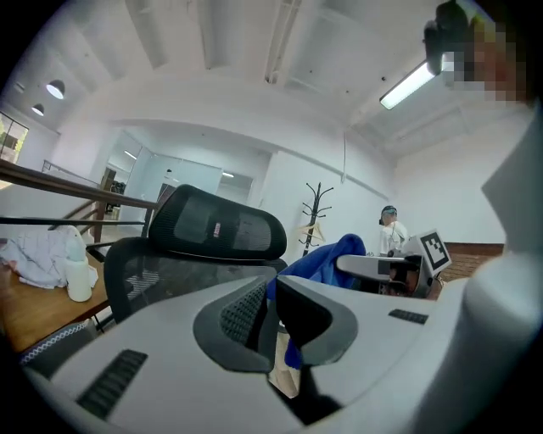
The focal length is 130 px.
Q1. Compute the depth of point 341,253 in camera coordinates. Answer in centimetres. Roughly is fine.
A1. 17cm

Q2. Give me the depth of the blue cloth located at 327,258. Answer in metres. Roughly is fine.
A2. 0.16m

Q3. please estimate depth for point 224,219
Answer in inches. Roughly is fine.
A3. 13in

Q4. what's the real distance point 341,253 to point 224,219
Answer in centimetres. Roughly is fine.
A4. 28cm

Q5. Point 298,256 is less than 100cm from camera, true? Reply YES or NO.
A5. NO

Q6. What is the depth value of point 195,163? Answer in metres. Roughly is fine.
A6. 3.21m

